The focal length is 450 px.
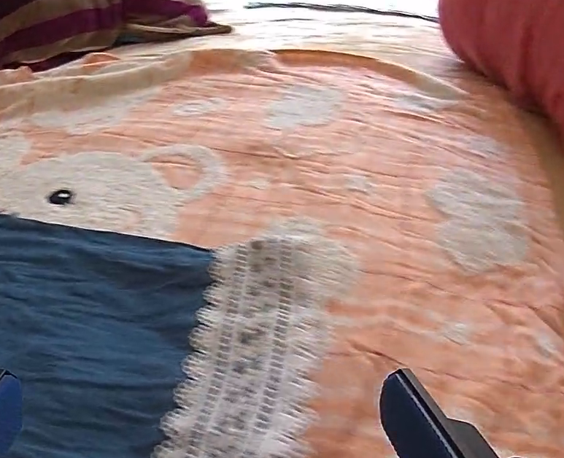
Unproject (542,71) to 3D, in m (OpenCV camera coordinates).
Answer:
(0.339, -0.198, 0.478)

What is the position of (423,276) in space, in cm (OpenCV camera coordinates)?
(10.0, 3.1, 30.3)

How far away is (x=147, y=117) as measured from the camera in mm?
533

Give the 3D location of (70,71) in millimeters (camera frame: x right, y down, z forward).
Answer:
(-340, -269, 656)

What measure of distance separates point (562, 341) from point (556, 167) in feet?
0.908

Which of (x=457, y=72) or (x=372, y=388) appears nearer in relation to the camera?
(x=372, y=388)

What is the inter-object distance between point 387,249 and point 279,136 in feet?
0.682

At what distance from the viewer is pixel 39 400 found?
199 mm

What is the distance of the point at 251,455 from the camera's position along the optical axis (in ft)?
0.550

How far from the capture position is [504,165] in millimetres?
438

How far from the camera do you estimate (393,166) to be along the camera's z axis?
43.1 centimetres

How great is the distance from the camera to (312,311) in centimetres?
25.3

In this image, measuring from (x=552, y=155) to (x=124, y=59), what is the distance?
0.691m

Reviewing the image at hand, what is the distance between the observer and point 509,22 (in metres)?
0.512

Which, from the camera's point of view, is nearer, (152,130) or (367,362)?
(367,362)

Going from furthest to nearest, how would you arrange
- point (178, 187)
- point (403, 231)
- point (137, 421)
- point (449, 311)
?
point (178, 187)
point (403, 231)
point (449, 311)
point (137, 421)

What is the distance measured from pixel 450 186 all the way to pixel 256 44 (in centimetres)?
55.3

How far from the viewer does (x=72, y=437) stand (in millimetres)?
185

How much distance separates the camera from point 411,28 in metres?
0.973

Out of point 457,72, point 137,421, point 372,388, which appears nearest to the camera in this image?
point 137,421

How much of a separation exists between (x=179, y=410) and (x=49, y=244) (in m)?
0.181

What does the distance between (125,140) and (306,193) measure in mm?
227
